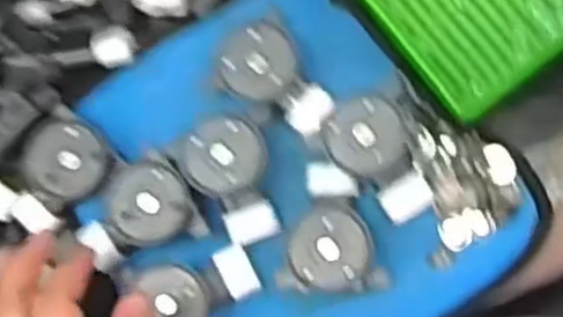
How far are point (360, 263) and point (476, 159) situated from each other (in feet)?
0.263

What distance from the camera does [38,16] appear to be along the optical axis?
0.489 m

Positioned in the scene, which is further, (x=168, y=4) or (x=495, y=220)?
(x=168, y=4)

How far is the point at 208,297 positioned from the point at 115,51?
14.2 cm

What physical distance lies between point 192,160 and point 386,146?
3.93 inches

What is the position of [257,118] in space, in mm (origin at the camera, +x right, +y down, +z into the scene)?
(-13, -21, 451)

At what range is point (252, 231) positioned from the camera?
1.474 ft

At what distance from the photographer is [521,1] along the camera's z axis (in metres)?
0.440

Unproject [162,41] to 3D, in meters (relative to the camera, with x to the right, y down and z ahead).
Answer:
(-0.067, -0.066, 0.492)

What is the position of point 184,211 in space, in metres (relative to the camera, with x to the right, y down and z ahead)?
(-0.050, 0.027, 0.448)

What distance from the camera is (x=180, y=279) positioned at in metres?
0.434

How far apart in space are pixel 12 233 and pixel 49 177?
0.132ft

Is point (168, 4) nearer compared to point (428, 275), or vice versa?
point (428, 275)

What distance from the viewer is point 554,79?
0.442 m

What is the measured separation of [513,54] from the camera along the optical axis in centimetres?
43.4

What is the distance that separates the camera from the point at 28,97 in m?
0.473

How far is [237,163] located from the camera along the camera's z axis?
446mm

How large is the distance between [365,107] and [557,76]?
0.103m

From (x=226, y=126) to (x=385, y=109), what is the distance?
82 millimetres

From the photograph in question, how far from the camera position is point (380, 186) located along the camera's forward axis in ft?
1.435
